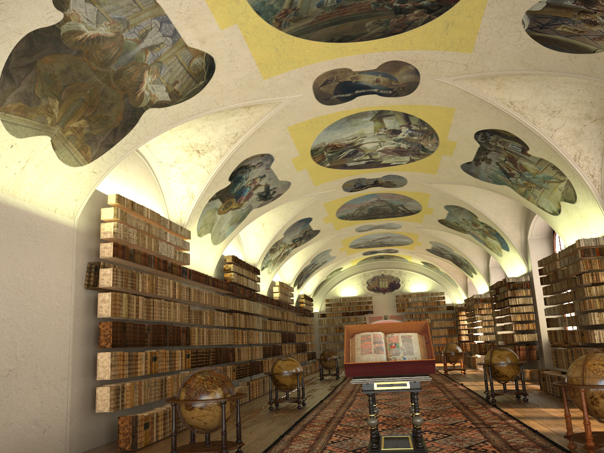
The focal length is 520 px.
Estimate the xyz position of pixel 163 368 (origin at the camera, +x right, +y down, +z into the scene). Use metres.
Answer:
(-3.08, 2.93, 11.66)

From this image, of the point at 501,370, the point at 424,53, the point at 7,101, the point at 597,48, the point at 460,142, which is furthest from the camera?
the point at 460,142

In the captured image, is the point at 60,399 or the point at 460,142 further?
the point at 460,142

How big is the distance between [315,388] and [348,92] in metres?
12.4

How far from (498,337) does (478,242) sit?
4.36 m

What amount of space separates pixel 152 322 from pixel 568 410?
9093 mm

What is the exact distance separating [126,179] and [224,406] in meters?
6.37

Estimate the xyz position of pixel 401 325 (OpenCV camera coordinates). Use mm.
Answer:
(1492, 1318, 7805)

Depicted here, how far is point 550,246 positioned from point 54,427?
17.8m

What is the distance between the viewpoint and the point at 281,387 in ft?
47.5

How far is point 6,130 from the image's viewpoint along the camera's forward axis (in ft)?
24.9

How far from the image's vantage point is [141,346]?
1069 centimetres

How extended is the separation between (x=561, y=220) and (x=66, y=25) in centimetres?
1358

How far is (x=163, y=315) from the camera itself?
11862 millimetres

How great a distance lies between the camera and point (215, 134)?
12.8 meters

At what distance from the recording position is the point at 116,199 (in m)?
10.2

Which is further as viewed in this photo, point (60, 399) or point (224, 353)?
point (224, 353)

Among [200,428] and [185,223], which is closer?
[200,428]

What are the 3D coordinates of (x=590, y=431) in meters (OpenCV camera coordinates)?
(3.85, 2.59, 6.97)

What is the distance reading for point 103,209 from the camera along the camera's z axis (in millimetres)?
10184

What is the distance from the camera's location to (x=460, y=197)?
64.6ft

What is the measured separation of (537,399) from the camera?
13.8 m

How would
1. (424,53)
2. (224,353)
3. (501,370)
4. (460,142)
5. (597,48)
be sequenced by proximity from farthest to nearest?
(224,353)
(460,142)
(501,370)
(424,53)
(597,48)
